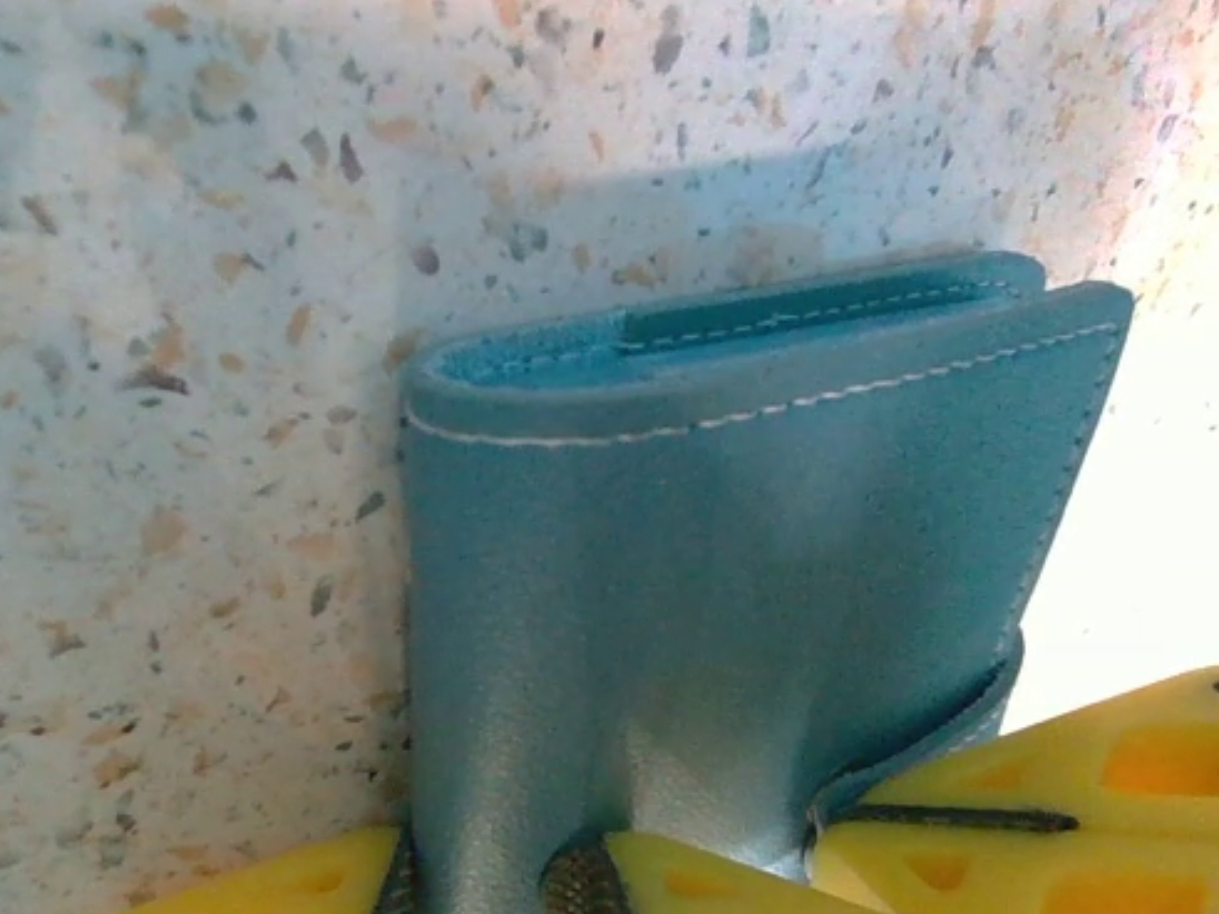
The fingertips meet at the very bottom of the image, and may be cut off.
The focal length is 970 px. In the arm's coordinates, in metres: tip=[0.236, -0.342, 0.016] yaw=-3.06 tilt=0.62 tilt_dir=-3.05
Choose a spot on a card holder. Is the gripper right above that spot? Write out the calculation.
Card holder: pixel (738, 550)
Going straight down, the gripper lands at: (502, 877)
Offset right in the image ≈ 0.015 m
Offset up in the image ≈ 0.036 m
Image right, in the arm's axes = (cos(yaw), sin(yaw)) = (cos(-3.06), sin(-3.06)) = (-0.997, -0.082)
Image up, in the arm's axes = (-sin(yaw), cos(yaw)) = (0.082, -0.997)
Move = offset right × image right + offset up × image up = 0.015 × (-0.997, -0.082) + 0.036 × (0.082, -0.997) = (-0.012, -0.037) m
Goal = tip + move = (0.236, -0.342) + (-0.012, -0.037) = (0.224, -0.379) m
Length of the move = √((-0.012)² + (-0.037)²) = 0.039 m
Lined up (within 0.02 m)? 0.039 ≥ 0.02, so no
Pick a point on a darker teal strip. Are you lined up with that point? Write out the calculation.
Darker teal strip: pixel (813, 306)
Going straight down, the gripper lands at: (502, 877)
Offset right in the image ≈ 0.036 m
Offset up in the image ≈ 0.050 m
Image right, in the arm's axes = (cos(yaw), sin(yaw)) = (cos(-3.06), sin(-3.06)) = (-0.997, -0.082)
Image up, in the arm's axes = (-sin(yaw), cos(yaw)) = (0.082, -0.997)
Move = offset right × image right + offset up × image up = 0.036 × (-0.997, -0.082) + 0.050 × (0.082, -0.997) = (-0.032, -0.053) m
Goal = tip + move = (0.236, -0.342) + (-0.032, -0.053) = (0.204, -0.395) m
Length of the move = √((-0.032)² + (-0.053)²) = 0.062 m
Lined up (within 0.02 m)? 0.062 ≥ 0.02, so no
